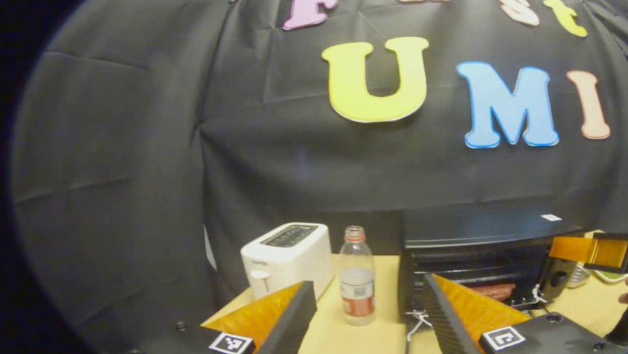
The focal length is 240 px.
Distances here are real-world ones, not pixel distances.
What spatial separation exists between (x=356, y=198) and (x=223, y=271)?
714 mm

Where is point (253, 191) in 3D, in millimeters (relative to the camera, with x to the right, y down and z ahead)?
(-218, 56, 831)

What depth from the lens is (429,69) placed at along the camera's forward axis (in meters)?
0.63

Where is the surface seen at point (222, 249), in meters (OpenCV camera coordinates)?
(-0.396, 0.337, 0.915)

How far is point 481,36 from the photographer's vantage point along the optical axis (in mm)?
554

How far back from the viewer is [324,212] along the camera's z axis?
29.93 inches

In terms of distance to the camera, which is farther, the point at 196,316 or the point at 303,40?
the point at 303,40

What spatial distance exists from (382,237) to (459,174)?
332 mm

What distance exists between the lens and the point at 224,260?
0.92 metres

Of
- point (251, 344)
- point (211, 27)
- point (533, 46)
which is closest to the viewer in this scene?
point (251, 344)

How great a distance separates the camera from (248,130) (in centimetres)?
81.6

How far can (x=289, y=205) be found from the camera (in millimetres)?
795

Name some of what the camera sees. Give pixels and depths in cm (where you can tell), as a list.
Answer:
- white toaster (286,260): 41.6 cm
- clear bottle (357,275)

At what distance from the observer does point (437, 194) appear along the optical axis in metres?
0.65

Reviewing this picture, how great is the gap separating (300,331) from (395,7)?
1.09 m

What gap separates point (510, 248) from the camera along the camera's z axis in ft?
0.88

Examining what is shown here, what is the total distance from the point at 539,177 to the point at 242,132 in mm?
1042

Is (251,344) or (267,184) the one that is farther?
(267,184)
